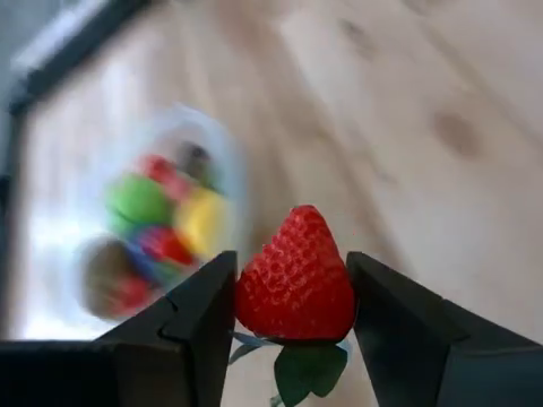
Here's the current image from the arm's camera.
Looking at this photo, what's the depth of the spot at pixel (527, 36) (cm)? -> Around 22 centimetres.
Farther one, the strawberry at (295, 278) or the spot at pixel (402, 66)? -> The spot at pixel (402, 66).
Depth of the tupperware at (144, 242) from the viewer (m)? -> Around 0.25 metres.
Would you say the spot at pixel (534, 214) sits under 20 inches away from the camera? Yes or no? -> Yes.
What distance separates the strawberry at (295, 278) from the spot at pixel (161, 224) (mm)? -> Around 190 millimetres.
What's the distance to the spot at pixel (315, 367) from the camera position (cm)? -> Around 9 centimetres.
